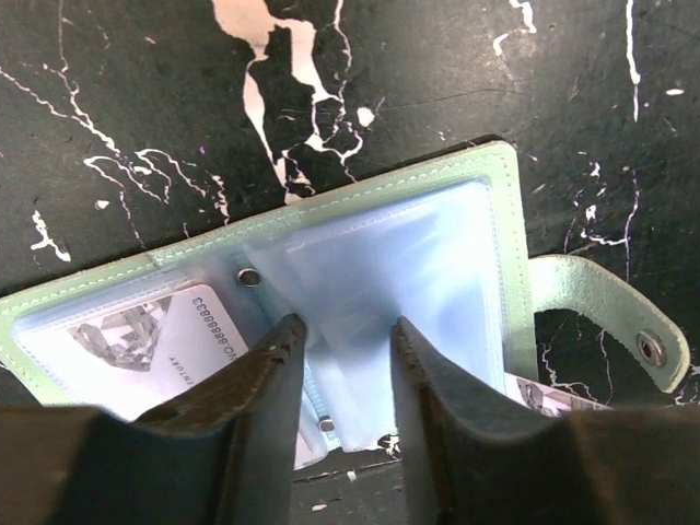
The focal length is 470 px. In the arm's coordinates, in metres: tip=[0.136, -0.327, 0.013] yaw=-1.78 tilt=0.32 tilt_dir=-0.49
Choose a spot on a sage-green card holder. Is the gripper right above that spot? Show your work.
Sage-green card holder: pixel (401, 245)
Spot straight below the gripper: (345, 323)
Offset right in the picture ≈ 0.016 m
Offset up in the picture ≈ 0.028 m
Picture right, in the arm's axes = (cos(yaw), sin(yaw)) = (cos(-1.78), sin(-1.78)) = (-0.208, -0.978)
Picture up, in the arm's axes = (-sin(yaw), cos(yaw)) = (0.978, -0.208)
Move = offset right * picture right + offset up * picture up = 0.016 * (-0.208, -0.978) + 0.028 * (0.978, -0.208) = (0.024, -0.021) m
New position = tip + move = (0.136, -0.327) + (0.024, -0.021) = (0.160, -0.348) m
Length of the move = sqrt(0.024^2 + (-0.021)^2) = 0.032 m
Lined up (within 0.02 m)? 0.032 >= 0.02, so no
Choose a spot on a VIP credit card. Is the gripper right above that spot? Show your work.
VIP credit card: pixel (138, 352)
Spot straight below the gripper: (345, 323)
Offset right in the picture ≈ -0.065 m
Offset up in the picture ≈ -0.008 m
Picture right, in the arm's axes = (cos(yaw), sin(yaw)) = (cos(-1.78), sin(-1.78)) = (-0.208, -0.978)
Picture up, in the arm's axes = (-sin(yaw), cos(yaw)) = (0.978, -0.208)
Move = offset right * picture right + offset up * picture up = -0.065 * (-0.208, -0.978) + (-0.008) * (0.978, -0.208) = (0.006, 0.065) m
New position = tip + move = (0.136, -0.327) + (0.006, 0.065) = (0.142, -0.262) m
Length of the move = sqrt(0.006^2 + 0.065^2) = 0.065 m
Lined up (within 0.02 m)? 0.065 >= 0.02, so no
